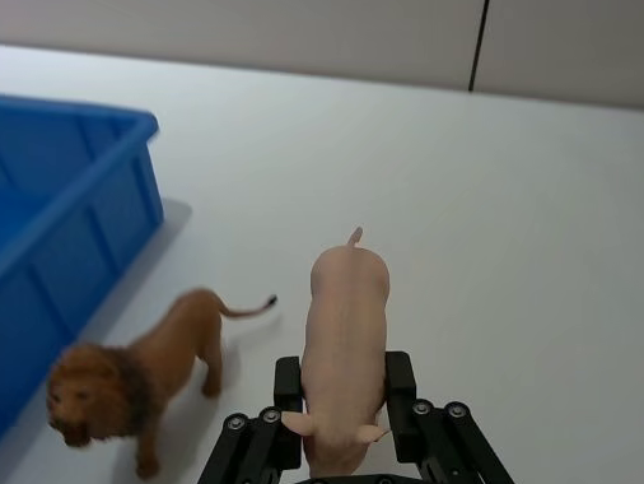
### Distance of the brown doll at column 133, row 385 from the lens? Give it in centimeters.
17.1

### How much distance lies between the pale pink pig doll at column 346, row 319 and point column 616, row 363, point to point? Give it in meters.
0.161

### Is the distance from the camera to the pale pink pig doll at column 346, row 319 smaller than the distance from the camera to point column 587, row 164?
yes

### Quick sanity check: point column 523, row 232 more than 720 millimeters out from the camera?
no

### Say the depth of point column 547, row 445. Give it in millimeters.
213

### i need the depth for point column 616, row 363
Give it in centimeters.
24.3

